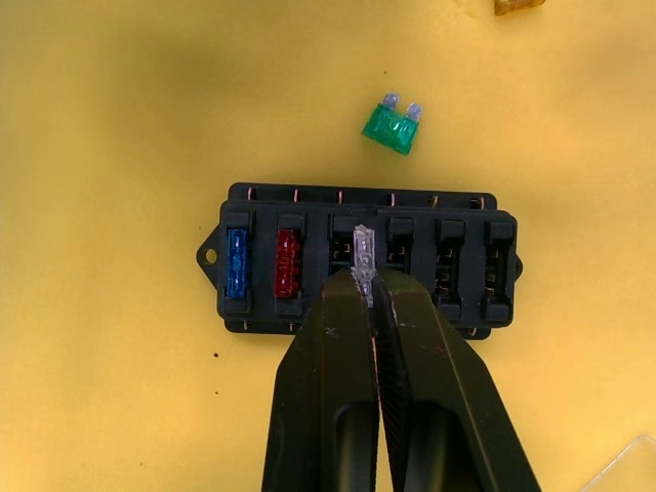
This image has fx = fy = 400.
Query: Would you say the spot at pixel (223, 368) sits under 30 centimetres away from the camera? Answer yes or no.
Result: Yes.
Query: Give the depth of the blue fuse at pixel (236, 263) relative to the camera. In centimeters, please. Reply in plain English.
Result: Looks like 11.5 centimetres.
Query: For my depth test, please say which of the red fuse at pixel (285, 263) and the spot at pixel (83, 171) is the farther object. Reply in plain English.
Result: The spot at pixel (83, 171) is farther.
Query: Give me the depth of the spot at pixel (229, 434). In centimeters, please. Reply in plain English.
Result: Roughly 14.5 centimetres from the viewpoint.
